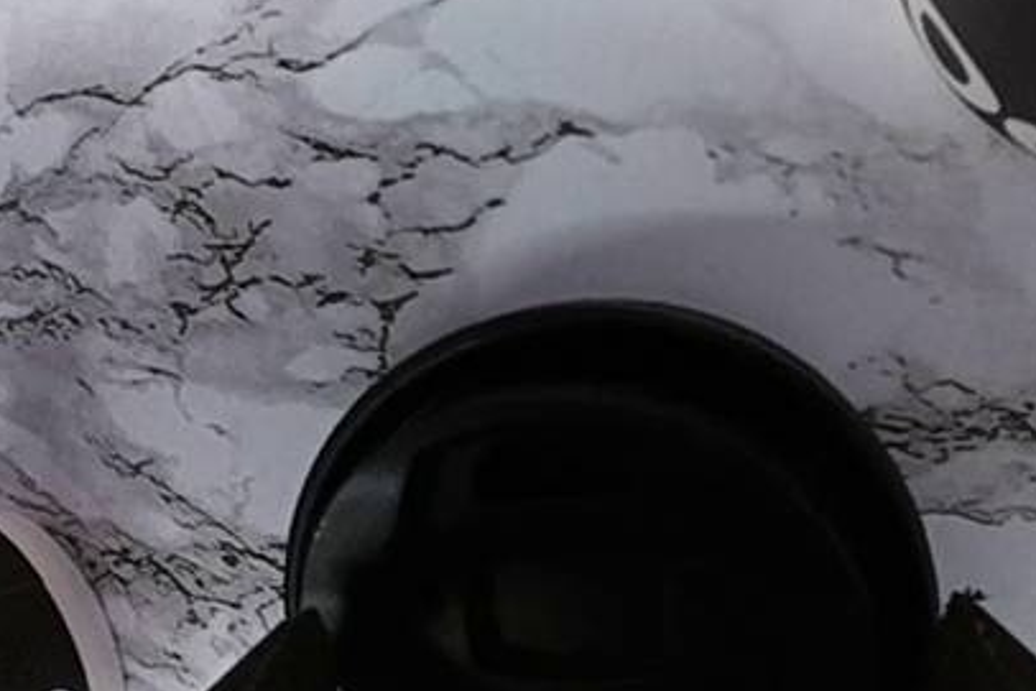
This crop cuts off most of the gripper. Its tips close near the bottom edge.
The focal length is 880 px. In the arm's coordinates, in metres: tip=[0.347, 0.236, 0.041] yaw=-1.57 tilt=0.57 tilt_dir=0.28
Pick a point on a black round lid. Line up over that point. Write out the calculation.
Black round lid: at (611, 559)
Going straight down, the gripper lands at: (631, 665)
Gap right in the picture ≈ -0.002 m
Gap up in the picture ≈ 0.015 m
Picture right, in the arm's axes = (cos(yaw), sin(yaw)) = (cos(-1.57), sin(-1.57)) = (0.001, -1.000)
Picture up, in the arm's axes = (-sin(yaw), cos(yaw)) = (1.000, 0.001)
Move = gap right × picture right + gap up × picture up = -0.002 × (0.001, -1.000) + 0.015 × (1.000, 0.001) = (0.015, 0.002) m
Target = tip + move = (0.347, 0.236) + (0.015, 0.002) = (0.362, 0.238) m
Length of the move = √(0.015² + 0.002²) = 0.015 m
Lined up already (within 0.02 m)? 0.015 < 0.02, so yes
